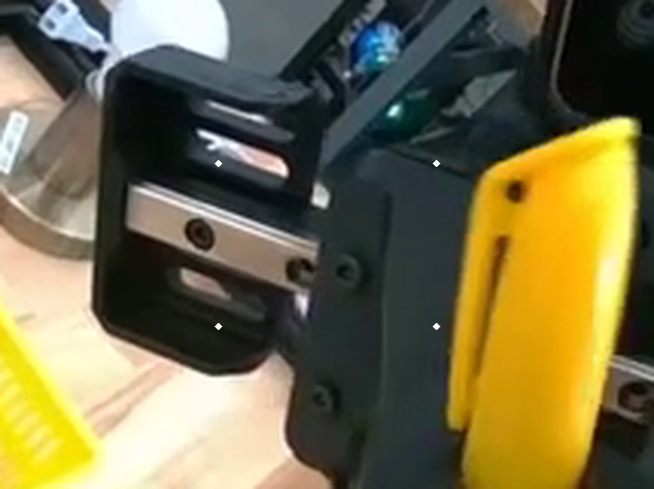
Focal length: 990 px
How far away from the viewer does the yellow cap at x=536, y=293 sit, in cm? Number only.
9.3
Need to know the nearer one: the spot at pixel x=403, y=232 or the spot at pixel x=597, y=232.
spot at pixel x=597, y=232
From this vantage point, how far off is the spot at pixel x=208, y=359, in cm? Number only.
19.6
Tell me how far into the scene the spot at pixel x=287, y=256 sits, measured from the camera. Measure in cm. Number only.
18.1
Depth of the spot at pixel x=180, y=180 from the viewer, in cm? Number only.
19.0
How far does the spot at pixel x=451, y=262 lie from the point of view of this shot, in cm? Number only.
14.2
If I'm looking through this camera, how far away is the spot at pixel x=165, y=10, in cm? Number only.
50.6
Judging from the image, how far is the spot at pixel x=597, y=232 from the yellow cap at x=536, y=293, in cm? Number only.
0.8
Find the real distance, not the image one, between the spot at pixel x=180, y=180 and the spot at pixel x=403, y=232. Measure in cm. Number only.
5.9
